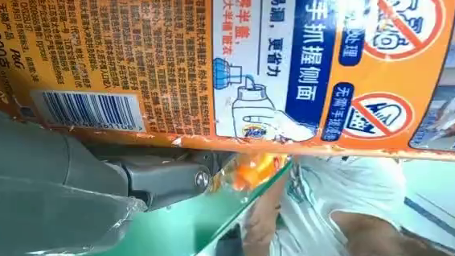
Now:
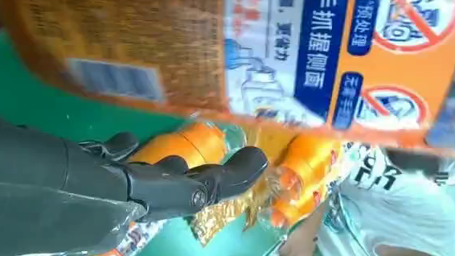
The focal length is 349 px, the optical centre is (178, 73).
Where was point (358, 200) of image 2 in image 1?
[319, 171]
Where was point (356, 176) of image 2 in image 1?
hidden
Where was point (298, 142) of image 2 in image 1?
hidden
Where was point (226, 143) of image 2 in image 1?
hidden
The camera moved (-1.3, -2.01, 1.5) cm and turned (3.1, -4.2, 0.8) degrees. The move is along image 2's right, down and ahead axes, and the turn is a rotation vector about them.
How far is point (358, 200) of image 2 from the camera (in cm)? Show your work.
Same point in image 1: (319, 171)
Lens distortion: small
With the camera's turn undone = (319, 171) rotated by (-3.1, 4.2, -0.8) degrees = (354, 193)
Shift in y = 193 - 200 = -7 px, too small to triangulate
Depth by eye: about 107.5 cm
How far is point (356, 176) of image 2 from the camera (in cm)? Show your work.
Same point in image 1: hidden, so can't triangulate
Depth by eye: about 105.7 cm
